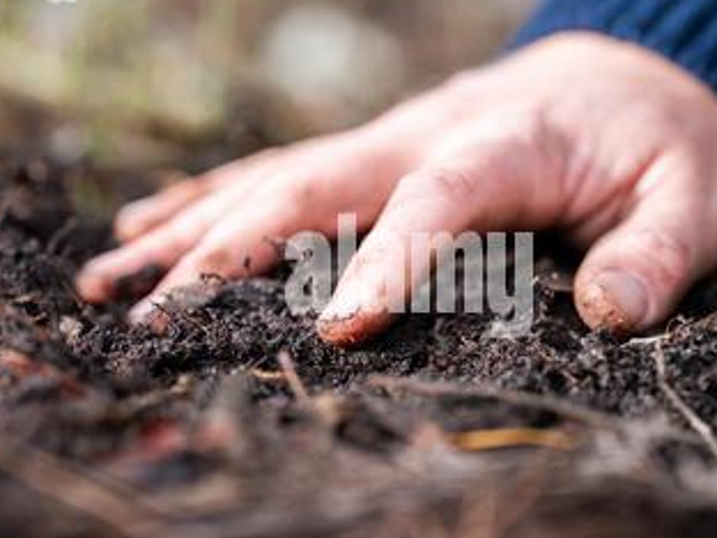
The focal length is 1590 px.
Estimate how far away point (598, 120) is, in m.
0.46
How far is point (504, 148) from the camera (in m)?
0.43
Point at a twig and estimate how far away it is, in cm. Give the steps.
Position in the image: (497, 394)
Endpoints: (371, 378), (614, 419)
Span in pixels = √((614 − 371)² + (419 − 378)²) = 246 px
Physical span ≈ 5.0 cm
Depth = focal length × physical span / span in pixels = 1590 × 5.0 / 246 = 32.3 cm
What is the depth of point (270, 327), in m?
0.39
